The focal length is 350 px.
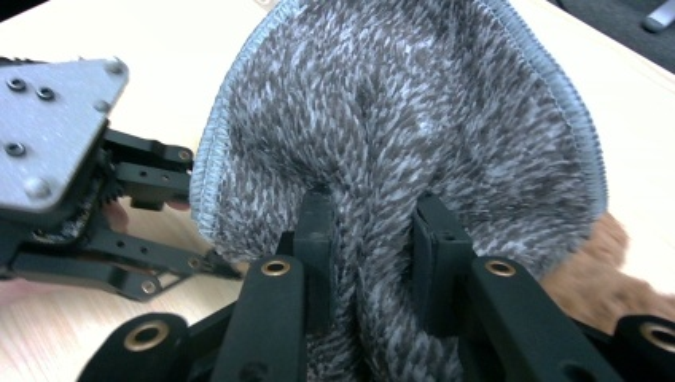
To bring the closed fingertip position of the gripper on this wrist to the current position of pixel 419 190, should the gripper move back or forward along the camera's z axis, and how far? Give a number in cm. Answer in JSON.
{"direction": "back", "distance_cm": 2.1}

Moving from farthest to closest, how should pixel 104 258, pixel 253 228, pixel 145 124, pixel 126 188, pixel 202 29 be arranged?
pixel 202 29 → pixel 145 124 → pixel 126 188 → pixel 104 258 → pixel 253 228

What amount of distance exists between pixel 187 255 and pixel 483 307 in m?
0.145

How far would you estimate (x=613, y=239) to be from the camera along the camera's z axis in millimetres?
247

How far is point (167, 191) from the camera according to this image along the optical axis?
180 millimetres

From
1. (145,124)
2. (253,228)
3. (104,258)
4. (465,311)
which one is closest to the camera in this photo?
(465,311)

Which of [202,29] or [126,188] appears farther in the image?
[202,29]

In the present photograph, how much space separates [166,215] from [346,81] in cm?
20.2

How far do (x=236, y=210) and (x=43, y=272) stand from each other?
0.308 feet

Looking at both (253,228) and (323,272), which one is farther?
(253,228)

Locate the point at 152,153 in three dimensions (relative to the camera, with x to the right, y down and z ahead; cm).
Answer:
(-9.4, -1.9, 17.6)

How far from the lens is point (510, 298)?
6.1cm

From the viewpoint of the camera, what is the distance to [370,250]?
89mm

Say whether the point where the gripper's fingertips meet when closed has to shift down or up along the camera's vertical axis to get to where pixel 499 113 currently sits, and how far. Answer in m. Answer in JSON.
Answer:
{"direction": "up", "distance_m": 0.028}

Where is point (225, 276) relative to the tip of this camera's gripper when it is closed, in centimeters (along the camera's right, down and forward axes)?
(-6.9, 3.9, 7.3)

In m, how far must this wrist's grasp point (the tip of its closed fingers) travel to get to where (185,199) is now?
0.121

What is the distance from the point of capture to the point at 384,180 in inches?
3.57

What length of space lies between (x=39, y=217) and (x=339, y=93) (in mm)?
120

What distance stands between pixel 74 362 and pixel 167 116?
0.593 ft

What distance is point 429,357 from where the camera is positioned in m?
0.081

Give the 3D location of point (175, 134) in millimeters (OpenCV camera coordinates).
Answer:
(-128, -45, 274)

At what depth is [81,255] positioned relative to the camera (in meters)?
0.145

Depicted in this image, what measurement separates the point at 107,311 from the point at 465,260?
0.773ft

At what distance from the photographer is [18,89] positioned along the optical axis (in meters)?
0.104

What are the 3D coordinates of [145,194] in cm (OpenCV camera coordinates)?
(-10.1, 0.2, 18.3)

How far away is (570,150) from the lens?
9.0 cm

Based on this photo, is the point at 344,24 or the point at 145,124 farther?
the point at 145,124
